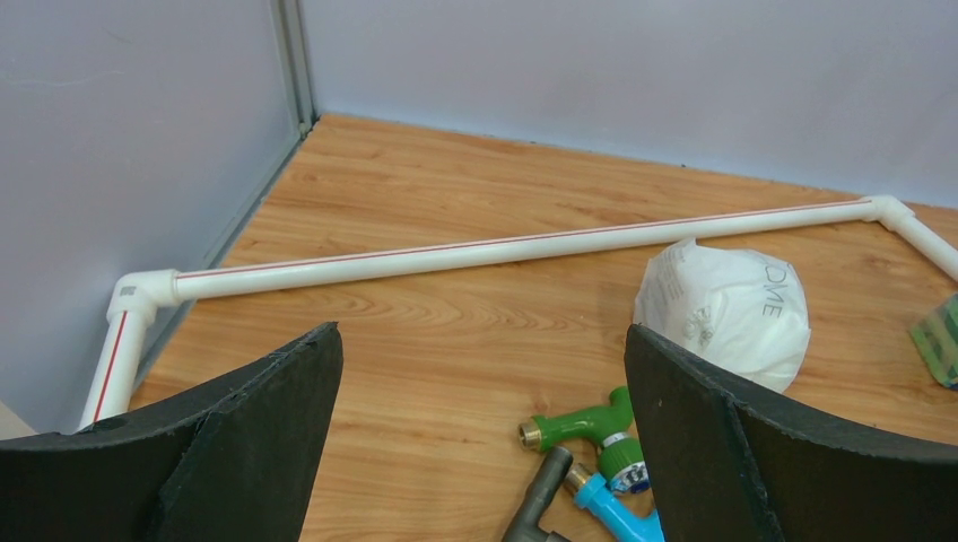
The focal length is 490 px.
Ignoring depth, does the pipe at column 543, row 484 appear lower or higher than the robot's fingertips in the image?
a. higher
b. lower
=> b.
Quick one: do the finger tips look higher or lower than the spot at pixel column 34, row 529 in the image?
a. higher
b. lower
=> a.
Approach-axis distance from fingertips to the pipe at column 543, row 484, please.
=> 2.2 centimeters.
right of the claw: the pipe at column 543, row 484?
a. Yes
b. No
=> a.
